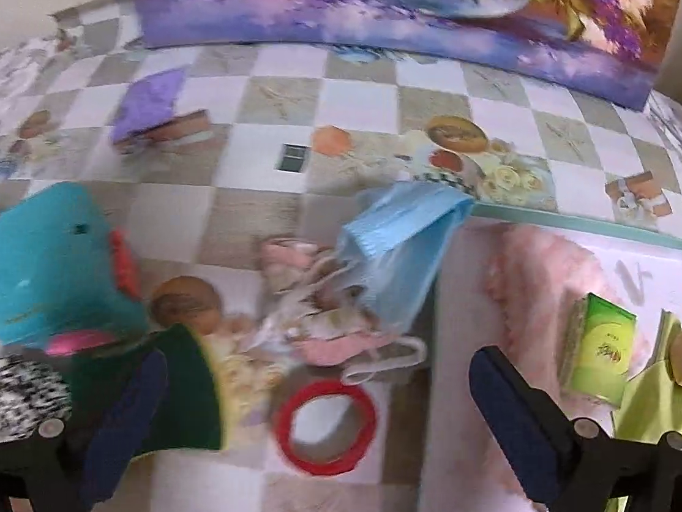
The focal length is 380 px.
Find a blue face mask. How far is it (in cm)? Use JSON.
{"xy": [393, 247], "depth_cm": 17.7}
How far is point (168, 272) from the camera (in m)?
0.240
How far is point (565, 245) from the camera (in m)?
0.208
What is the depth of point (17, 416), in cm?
16.1
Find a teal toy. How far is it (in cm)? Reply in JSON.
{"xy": [60, 277], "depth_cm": 14.8}
